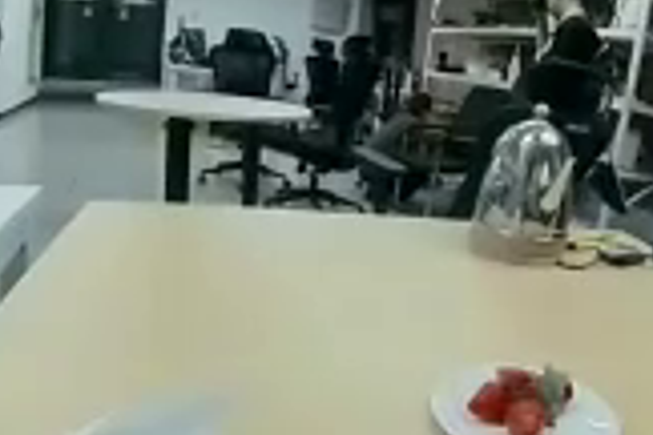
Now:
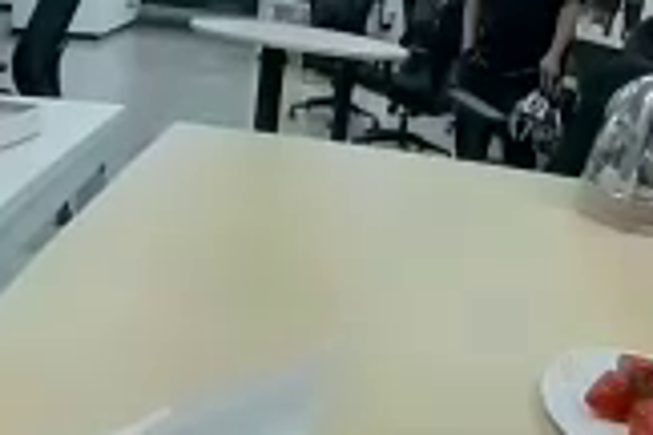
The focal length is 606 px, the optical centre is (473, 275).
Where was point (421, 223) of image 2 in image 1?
[333, 273]
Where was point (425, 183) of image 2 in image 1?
[332, 236]
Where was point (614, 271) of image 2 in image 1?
[509, 302]
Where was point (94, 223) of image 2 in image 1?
[26, 298]
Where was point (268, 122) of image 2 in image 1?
[178, 191]
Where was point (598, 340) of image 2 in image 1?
[484, 360]
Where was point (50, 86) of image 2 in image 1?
out of view
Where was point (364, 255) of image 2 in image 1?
[275, 308]
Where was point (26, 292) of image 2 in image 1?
out of view
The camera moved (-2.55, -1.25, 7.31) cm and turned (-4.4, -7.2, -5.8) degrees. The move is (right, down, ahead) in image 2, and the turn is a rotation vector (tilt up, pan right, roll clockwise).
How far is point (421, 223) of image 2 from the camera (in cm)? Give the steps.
Match in image 1: (333, 273)
Lens distortion: small
Corrected for the turn = (333, 273) rotated by (4.4, 7.2, 5.8) degrees = (414, 217)
Parallax in x = 414 - 421 = -7 px, too small to triangulate
Estimated depth: about 66.7 cm
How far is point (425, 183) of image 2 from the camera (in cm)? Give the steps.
Match in image 1: (332, 236)
Lens distortion: small
Corrected for the turn = (332, 236) rotated by (4.4, 7.2, 5.8) degrees = (416, 180)
Parallax in x = 416 - 425 = -9 px, too small to triangulate
Estimated depth: about 81.2 cm
